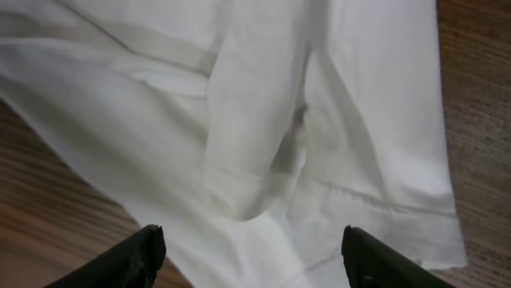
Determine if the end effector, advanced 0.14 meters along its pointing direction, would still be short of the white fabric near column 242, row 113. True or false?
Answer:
false
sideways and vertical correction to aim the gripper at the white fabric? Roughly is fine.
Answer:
0.01 meters to the left; 0.02 meters up
